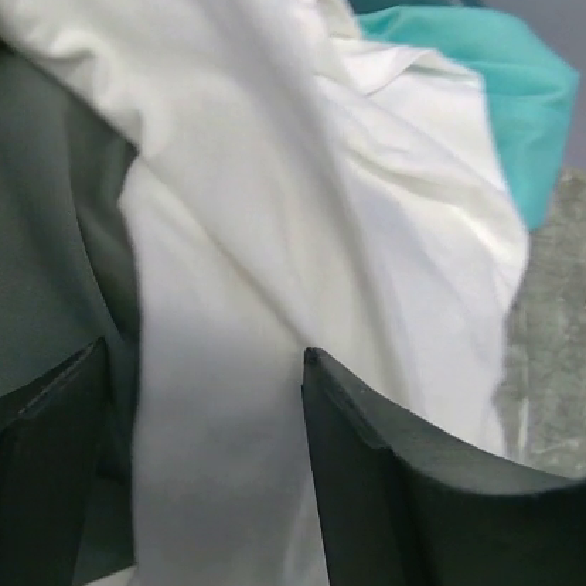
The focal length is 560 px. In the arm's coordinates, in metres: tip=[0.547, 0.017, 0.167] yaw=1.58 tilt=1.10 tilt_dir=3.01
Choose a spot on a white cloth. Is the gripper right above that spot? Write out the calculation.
White cloth: pixel (316, 198)
Going straight down, the gripper lands at: (205, 359)
Error right in the picture ≈ 0.029 m
Error up in the picture ≈ 0.046 m
Picture right, in the arm's axes = (cos(yaw), sin(yaw)) = (cos(1.58), sin(1.58)) = (-0.009, 1.000)
Picture up, in the arm's axes = (-sin(yaw), cos(yaw)) = (-1.000, -0.009)
Move = error right × picture right + error up × picture up = 0.029 × (-0.009, 1.000) + 0.046 × (-1.000, -0.009) = (-0.046, 0.029) m
Goal = tip + move = (0.547, 0.017) + (-0.046, 0.029) = (0.501, 0.046) m
Distance to move = √((-0.046)² + 0.029²) = 0.054 m
Lined up (within 0.02 m)? 0.054 ≥ 0.02, so no
